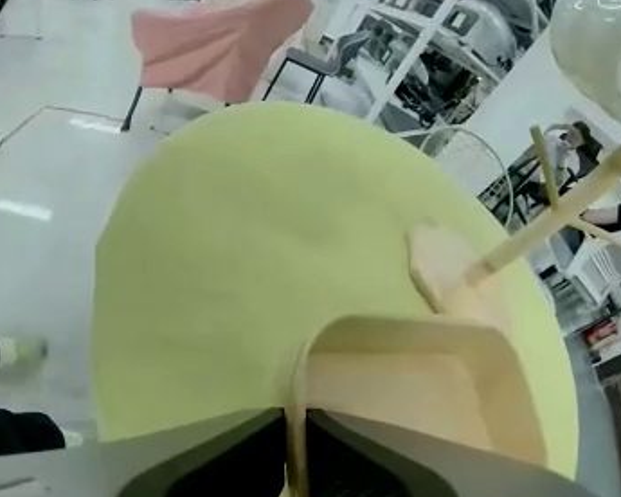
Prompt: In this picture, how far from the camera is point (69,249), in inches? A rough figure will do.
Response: 31 in

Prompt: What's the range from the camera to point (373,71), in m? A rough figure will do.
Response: 1.67 m

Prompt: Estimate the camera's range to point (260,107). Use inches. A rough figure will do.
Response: 12 in

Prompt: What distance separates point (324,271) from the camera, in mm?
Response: 204 mm

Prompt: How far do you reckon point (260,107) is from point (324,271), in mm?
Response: 219 mm

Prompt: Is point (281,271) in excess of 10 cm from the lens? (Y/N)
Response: Y

